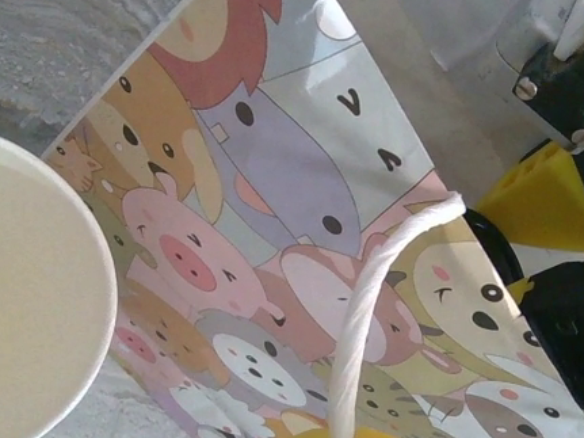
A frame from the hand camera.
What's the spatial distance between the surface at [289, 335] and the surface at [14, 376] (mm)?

97 mm

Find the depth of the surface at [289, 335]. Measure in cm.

19.3 cm

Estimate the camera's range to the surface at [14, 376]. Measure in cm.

18.9 cm

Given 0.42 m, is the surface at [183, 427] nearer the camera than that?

yes

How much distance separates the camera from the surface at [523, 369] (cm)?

13.8 cm

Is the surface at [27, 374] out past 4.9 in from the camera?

yes

